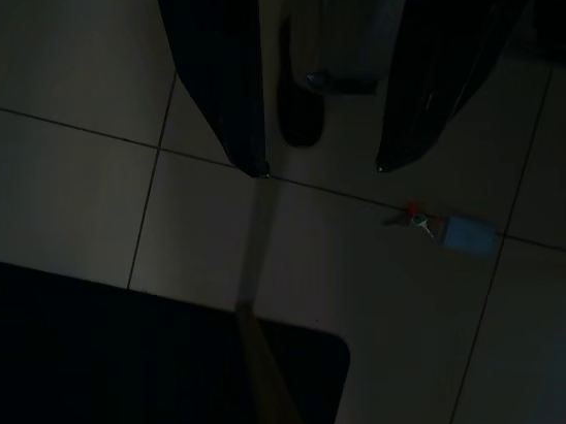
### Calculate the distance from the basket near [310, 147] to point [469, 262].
I can't find the basket in this picture.

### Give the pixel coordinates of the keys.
[460, 233]

